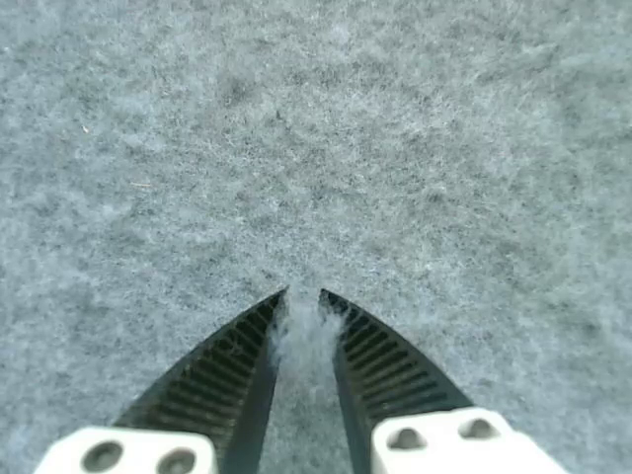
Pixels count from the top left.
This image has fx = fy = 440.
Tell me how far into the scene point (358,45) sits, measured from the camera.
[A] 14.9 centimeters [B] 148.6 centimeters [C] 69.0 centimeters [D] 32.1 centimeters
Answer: [A]
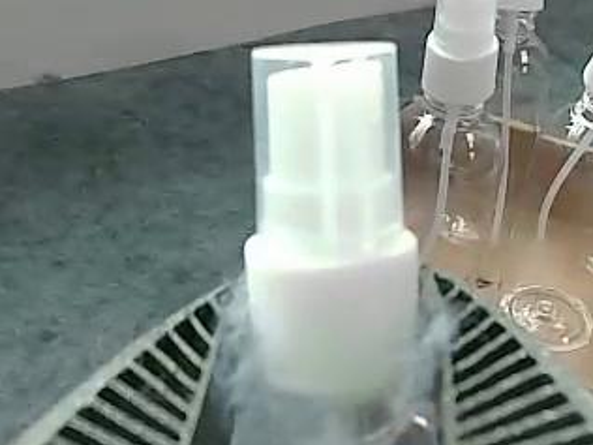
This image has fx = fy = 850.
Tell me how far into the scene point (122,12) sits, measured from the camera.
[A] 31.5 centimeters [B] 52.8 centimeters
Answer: [B]
